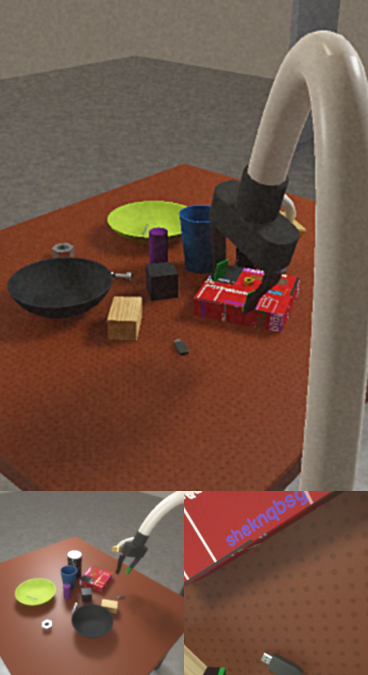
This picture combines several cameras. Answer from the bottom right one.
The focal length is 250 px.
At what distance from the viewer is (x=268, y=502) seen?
12.4 centimetres

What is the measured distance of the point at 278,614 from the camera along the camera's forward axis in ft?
0.574

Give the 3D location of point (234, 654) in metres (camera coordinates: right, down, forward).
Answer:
(-0.035, 0.060, 0.201)

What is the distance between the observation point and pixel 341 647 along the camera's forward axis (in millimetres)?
166

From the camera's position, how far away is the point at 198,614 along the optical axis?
200mm

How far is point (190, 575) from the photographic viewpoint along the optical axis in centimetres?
15.4

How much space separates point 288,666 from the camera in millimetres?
178

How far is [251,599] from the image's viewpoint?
0.179 metres

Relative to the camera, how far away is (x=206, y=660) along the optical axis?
21.4 cm

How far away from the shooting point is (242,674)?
0.671ft
